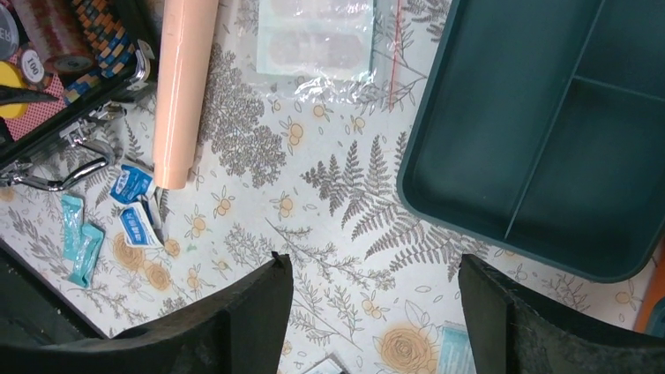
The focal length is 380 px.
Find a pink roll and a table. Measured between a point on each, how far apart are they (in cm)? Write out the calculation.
Pink roll: pixel (183, 86), depth ≈ 28.5 cm
Table: pixel (353, 201), depth ≈ 29.6 cm
Difference in the image plane ≈ 15.3 cm
Depth difference = 29.6 - 28.5 = 1.1 cm
Straight-line distance = √(difference in the image plane² + depth difference²) = √(15.3² + 1.1²) = 15.3 cm
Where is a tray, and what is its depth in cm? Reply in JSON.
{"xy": [564, 130], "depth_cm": 24.0}
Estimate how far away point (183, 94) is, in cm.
28.7
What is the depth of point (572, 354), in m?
0.061
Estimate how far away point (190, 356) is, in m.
0.068
